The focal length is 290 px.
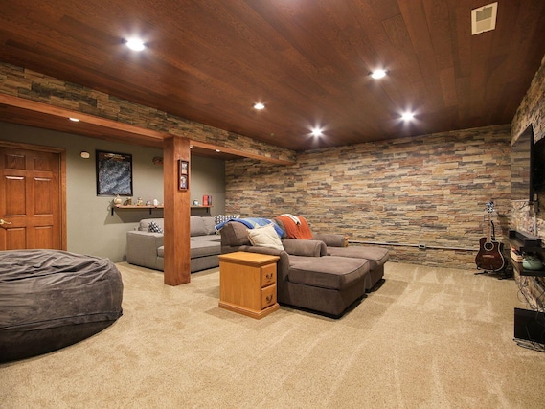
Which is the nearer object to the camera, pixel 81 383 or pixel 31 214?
pixel 81 383

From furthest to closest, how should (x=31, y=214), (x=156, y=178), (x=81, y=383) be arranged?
(x=156, y=178), (x=31, y=214), (x=81, y=383)

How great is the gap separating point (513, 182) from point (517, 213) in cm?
88

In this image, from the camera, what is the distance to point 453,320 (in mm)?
2948

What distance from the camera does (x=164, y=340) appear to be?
8.08ft

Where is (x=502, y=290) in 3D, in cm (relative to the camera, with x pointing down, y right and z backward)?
(113, 301, -394)

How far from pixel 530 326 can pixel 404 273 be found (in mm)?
2399

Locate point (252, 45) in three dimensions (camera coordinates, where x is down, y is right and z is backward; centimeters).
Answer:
(-128, -16, -235)

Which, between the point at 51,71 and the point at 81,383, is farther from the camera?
the point at 51,71

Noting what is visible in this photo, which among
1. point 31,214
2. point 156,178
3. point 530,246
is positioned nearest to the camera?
point 530,246

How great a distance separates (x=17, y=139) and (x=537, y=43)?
6486 mm

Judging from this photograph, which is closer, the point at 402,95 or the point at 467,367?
the point at 467,367

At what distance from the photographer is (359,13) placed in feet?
6.59

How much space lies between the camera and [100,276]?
8.89 feet

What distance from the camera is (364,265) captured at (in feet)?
11.2

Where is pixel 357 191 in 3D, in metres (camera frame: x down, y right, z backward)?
(-0.28, 1.76, -6.14)

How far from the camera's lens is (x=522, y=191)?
10.5 feet

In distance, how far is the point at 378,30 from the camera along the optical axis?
2.20 metres

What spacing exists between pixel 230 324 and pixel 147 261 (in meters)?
3.02

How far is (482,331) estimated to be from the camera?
2.68 metres

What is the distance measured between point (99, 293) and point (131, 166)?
156 inches

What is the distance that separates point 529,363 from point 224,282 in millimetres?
2636

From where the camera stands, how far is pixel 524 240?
8.82 ft
